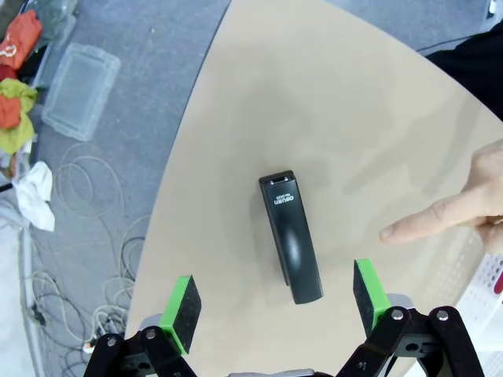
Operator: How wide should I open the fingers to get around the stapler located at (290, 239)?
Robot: 1.2 in
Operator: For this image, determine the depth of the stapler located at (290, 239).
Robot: 9.0 in
